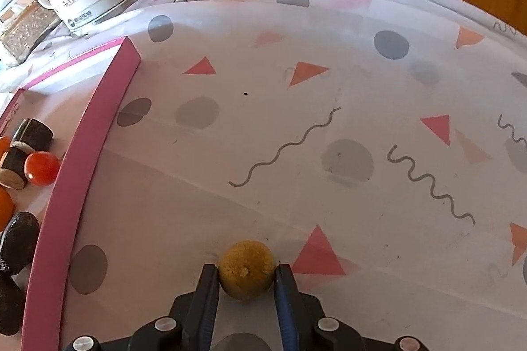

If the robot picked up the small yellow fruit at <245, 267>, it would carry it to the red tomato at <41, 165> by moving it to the left in the frame.
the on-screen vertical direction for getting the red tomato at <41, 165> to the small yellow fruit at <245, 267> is down
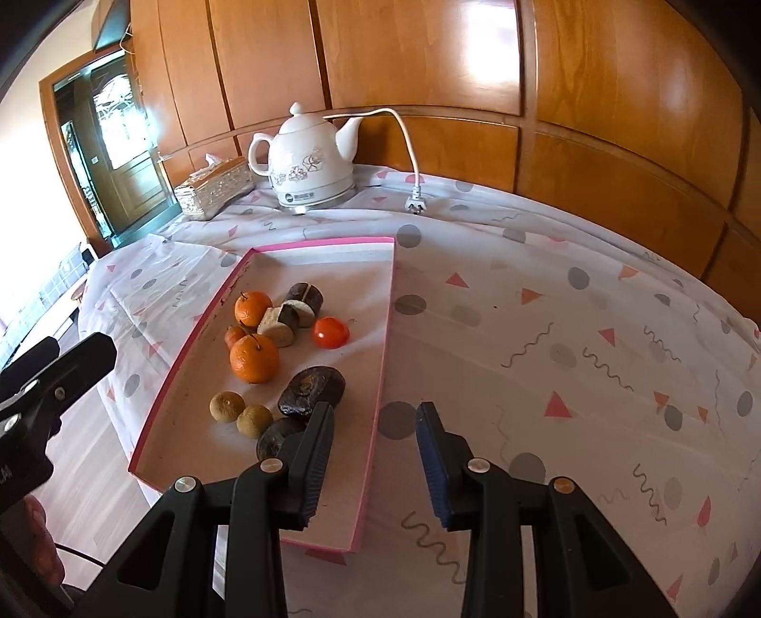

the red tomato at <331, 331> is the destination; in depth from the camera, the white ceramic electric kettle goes closer
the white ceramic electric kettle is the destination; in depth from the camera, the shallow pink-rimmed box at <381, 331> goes farther
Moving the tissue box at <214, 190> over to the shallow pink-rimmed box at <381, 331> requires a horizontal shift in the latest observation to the right.
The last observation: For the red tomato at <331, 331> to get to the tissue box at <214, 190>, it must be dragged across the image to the left.
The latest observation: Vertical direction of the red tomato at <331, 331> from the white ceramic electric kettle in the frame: down
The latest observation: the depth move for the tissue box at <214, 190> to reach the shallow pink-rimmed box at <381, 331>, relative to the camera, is closer
